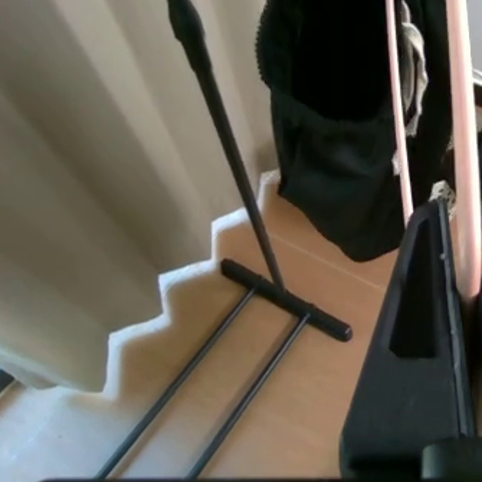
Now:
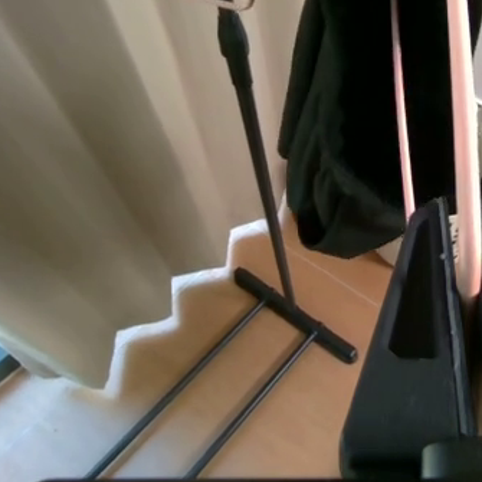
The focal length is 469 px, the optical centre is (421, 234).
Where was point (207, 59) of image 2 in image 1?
[165, 47]
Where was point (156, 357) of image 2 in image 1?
[151, 355]
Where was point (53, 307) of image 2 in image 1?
[40, 315]
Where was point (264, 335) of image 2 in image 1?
[257, 323]
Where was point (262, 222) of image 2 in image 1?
[242, 211]
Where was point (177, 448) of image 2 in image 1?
[184, 439]
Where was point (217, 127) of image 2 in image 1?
[185, 118]
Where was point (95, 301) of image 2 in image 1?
[83, 305]
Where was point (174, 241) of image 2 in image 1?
[157, 239]
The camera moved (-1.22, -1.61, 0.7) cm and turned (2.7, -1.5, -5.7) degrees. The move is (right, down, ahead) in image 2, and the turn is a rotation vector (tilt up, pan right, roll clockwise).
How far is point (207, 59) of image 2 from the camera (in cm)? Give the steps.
Same point in image 1: (165, 47)
Lens distortion: small
With the camera's turn undone = (165, 47) rotated by (-2.7, 1.5, 5.7) degrees = (203, 51)
Shift in y = 51 - 59 = -8 px, too small to triangulate
Estimated depth ≈ 93.2 cm
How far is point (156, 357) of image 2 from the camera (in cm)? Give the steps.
Same point in image 1: (151, 355)
Lens distortion: small
With the camera's turn undone = (151, 355) rotated by (-2.7, 1.5, 5.7) degrees = (152, 350)
Shift in y = 350 - 357 = -7 px, too small to triangulate
Estimated depth ≈ 111.7 cm
